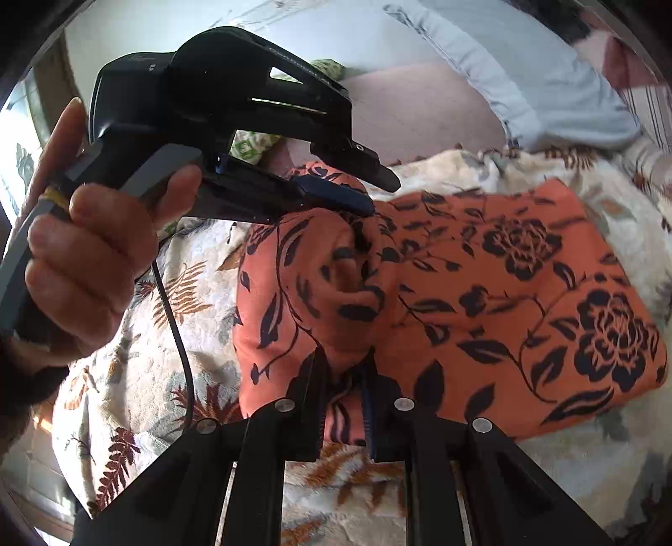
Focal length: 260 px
### When you look at this picture and think about how far things are from the camera, which would you say is nearer, the spot at pixel (418, 95) or the spot at pixel (483, 411)?
the spot at pixel (483, 411)

### Say which is nearer to the lens: the spot at pixel (218, 274) or the spot at pixel (300, 489).
the spot at pixel (300, 489)

### The spot at pixel (121, 342) from the spot at pixel (418, 95), distance? No need to be exact. Say it as you would aloud.
seven hundred seventeen millimetres

### Distance of the spot at pixel (121, 342) from the lens? No need to be exact. Say it as you would aloud.
three hundred ten millimetres

### Give me the depth of the spot at pixel (413, 145). No need to be exact. Say it as you would aloud.
four hundred thirty-eight millimetres

